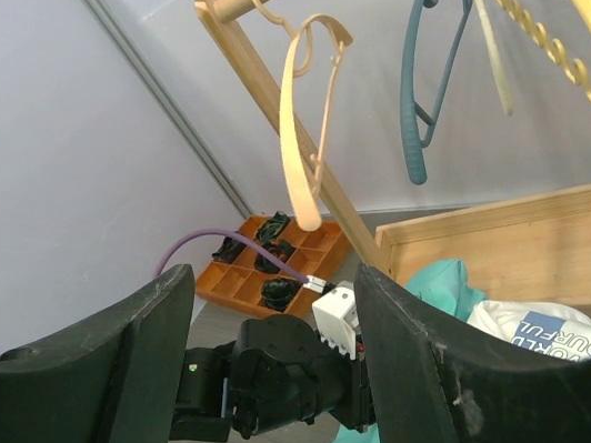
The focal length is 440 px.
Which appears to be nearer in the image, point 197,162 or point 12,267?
point 12,267

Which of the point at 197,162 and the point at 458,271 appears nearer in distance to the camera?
the point at 458,271

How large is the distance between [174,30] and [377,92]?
0.455 meters

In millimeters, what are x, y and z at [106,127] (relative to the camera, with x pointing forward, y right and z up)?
(965, -427, 213)

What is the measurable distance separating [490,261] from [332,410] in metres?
0.430

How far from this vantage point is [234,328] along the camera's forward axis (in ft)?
3.153

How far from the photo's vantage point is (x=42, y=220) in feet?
2.801

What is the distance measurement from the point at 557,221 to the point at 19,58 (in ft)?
3.414

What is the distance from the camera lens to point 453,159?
2.809 ft

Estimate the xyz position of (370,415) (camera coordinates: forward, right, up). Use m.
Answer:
(0.462, 0.079, -0.206)

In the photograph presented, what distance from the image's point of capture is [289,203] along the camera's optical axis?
46.32 inches

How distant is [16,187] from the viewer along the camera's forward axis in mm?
819

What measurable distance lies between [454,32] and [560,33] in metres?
0.144

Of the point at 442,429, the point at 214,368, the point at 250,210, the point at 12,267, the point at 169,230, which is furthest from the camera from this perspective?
the point at 250,210

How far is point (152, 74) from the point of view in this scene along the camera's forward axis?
3.407 feet

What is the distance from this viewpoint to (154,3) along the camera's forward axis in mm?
896

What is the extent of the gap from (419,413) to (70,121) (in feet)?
3.258

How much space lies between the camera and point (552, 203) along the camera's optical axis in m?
0.741

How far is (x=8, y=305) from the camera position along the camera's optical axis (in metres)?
0.798

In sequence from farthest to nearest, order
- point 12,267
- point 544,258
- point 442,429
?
point 12,267 > point 544,258 > point 442,429

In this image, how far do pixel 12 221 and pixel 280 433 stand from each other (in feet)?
2.074

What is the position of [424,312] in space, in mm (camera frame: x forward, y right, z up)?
(99, 29, -21)

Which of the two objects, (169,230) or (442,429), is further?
(169,230)
